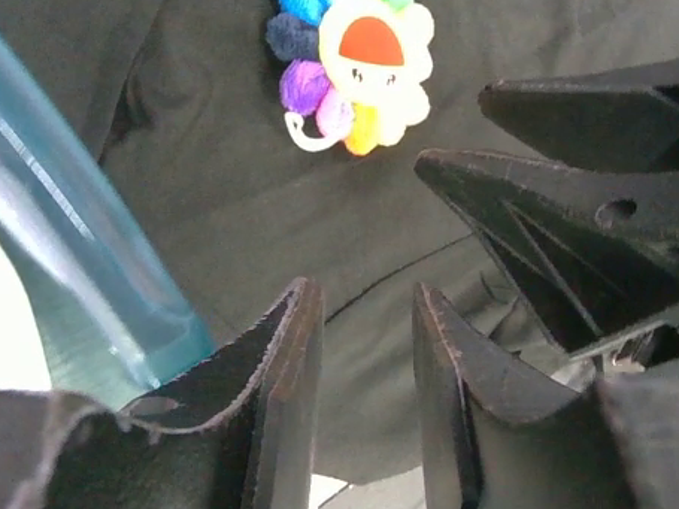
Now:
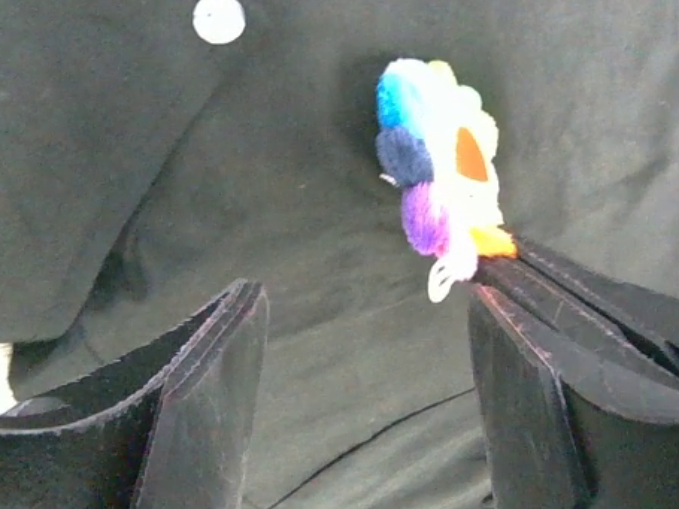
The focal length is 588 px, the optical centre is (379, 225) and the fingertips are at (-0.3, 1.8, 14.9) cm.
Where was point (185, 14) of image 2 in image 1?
out of view
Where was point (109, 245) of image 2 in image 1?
[120, 86]
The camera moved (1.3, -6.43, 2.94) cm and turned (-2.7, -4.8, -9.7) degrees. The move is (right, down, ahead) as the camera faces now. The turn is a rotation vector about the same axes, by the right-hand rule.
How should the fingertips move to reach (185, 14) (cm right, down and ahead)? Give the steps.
Match in image 1: out of view, so can't triangulate
Estimated depth ≈ 13.2 cm
Right of the camera = (x − centre x) × depth ÷ focal length = (185 − 379) × 13.2 ÷ 588 = -4.4 cm
Down from the camera = (y − centre y) × depth ÷ focal length = (14 − 225) × 13.2 ÷ 588 = -4.7 cm
Offset = (right, down, depth) − fingertips = (-4.4, -4.7, 13.2) − (-0.3, 1.8, 14.9) = (-4.1, -6.5, -1.7) cm
Between the fingers? no
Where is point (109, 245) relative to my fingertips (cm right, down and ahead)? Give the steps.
Match in image 1: (120, 86)
Lens distortion: small
Corrected for the turn = (120, 86) rotated by (2.7, 4.8, 9.7) degrees = (202, 24)
Parallax in y = 24 − 245 = -221 px
Pixels from centre = 24 − 225 = -201 px
Depth = (focal length × move down − pixels from centre × move ahead) ÷ parallax = (588 × (-6.43) − (-201) × 2.94) ÷ (-221) = (-3780.84 − (-590.94)) ÷ (-221) = -3189.9 ÷ (-221) = 14.4 cm
Right of the camera = (x − centre x) × depth ÷ focal length = (109 − 379) × 14.4 ÷ 588 = -6.6 cm
Down from the camera = (y − centre y) × depth ÷ focal length = (245 − 225) × 14.4 ÷ 588 = 0.5 cm
Offset = (right, down, depth) − fingertips = (-6.6, 0.5, 14.4) − (-0.3, 1.8, 14.9) = (-6.3, -1.3, -0.5) cm
Between the fingers? no
